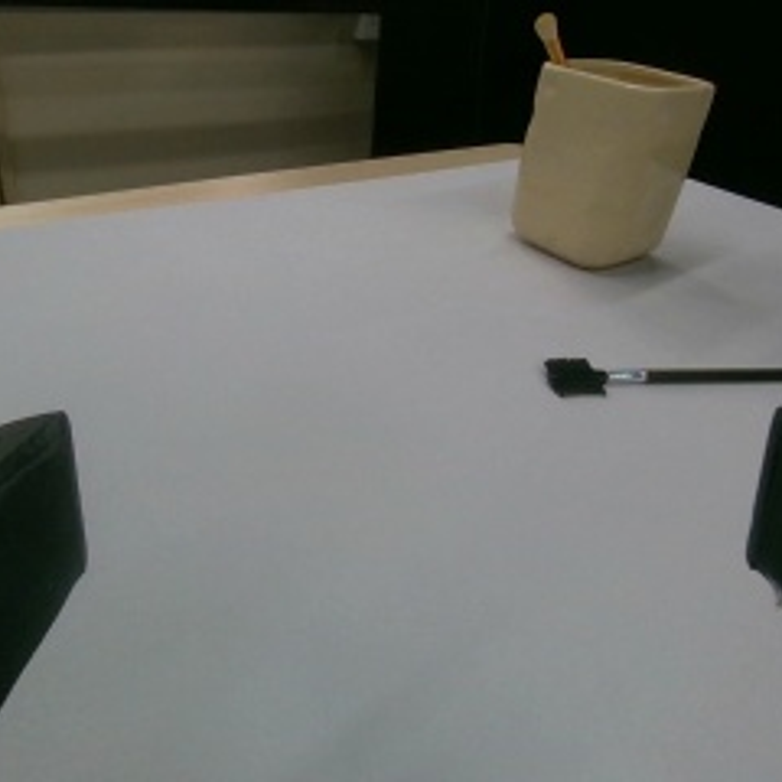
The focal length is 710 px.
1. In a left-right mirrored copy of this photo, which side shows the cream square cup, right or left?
left
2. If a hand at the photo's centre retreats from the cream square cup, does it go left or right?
left
